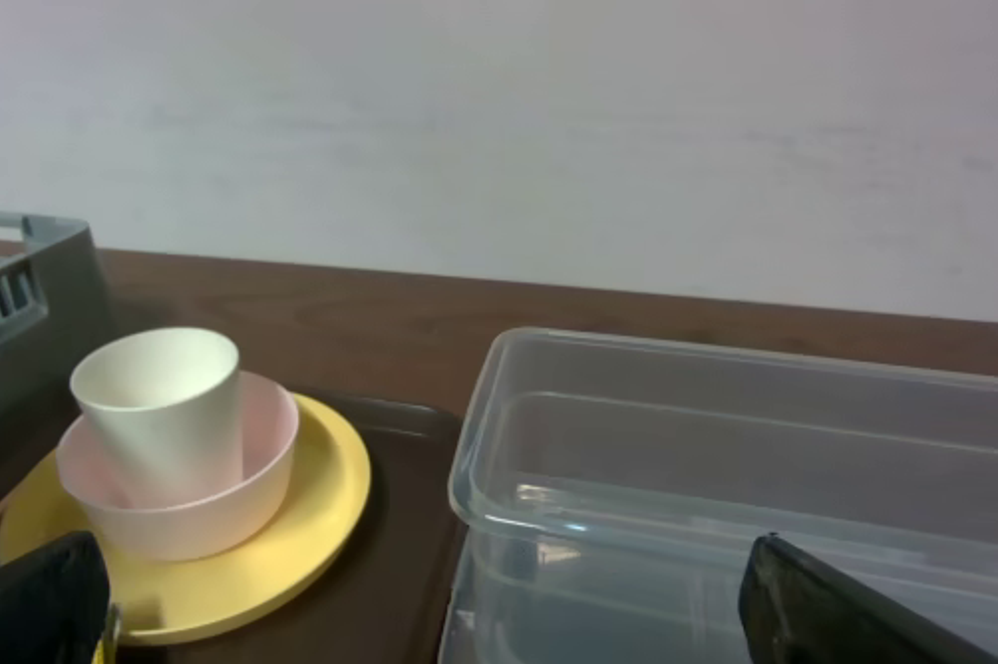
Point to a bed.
not in the image
